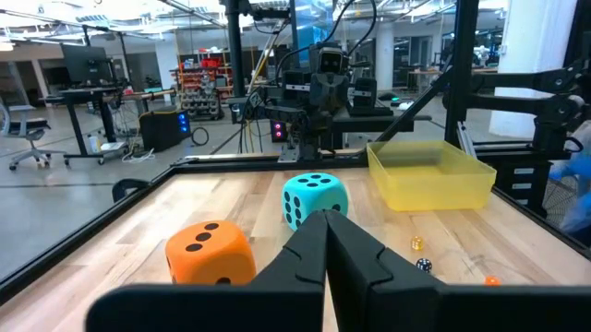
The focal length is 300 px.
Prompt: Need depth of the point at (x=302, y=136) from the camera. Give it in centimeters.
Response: The camera is 76 cm from the point at (x=302, y=136).

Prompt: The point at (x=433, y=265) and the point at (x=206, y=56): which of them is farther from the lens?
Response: It would be the point at (x=206, y=56).

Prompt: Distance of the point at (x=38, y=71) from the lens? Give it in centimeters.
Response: 460 cm, roughly.

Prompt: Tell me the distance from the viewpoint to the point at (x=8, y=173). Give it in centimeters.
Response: 397 cm, roughly.

